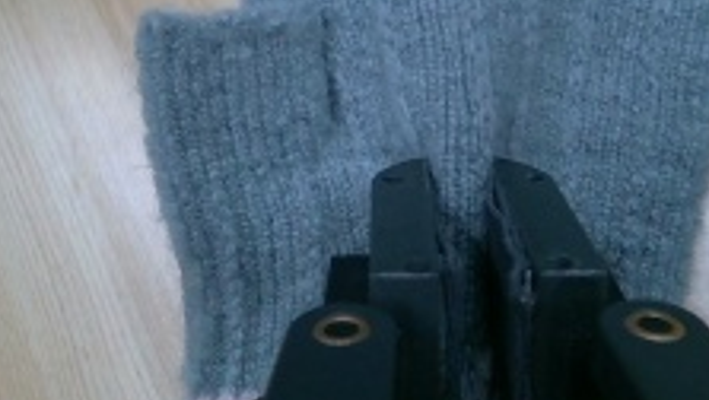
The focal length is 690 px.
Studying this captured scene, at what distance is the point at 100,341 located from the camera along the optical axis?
0.684ft

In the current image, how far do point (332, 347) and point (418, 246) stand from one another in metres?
0.02

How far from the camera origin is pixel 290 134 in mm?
109

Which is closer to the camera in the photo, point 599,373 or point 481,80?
point 599,373

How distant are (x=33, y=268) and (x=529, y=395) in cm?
18.5

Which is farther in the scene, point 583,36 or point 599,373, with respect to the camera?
point 583,36

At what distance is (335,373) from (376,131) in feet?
0.17

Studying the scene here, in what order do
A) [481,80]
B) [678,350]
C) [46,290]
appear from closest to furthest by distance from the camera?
[678,350]
[481,80]
[46,290]

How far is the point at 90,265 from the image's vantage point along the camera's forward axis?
214 mm

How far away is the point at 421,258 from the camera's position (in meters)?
0.07

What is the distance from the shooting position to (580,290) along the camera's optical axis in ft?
0.23

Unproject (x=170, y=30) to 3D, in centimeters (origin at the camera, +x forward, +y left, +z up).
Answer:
(9.9, 2.6, 2.4)

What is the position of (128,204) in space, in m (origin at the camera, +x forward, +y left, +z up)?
(0.217, 0.069, -0.001)

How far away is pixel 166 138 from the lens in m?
0.10

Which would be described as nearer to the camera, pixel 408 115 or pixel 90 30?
pixel 408 115

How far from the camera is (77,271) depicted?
0.21 metres

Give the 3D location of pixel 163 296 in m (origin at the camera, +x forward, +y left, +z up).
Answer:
(0.209, 0.056, -0.028)

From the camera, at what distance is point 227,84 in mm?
104

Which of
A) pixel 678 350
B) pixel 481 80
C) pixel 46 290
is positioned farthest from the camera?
pixel 46 290

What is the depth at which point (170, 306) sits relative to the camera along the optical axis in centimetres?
20.8

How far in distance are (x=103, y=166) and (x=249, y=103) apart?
0.429 feet

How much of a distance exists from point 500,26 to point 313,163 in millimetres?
38

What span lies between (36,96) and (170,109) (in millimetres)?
151
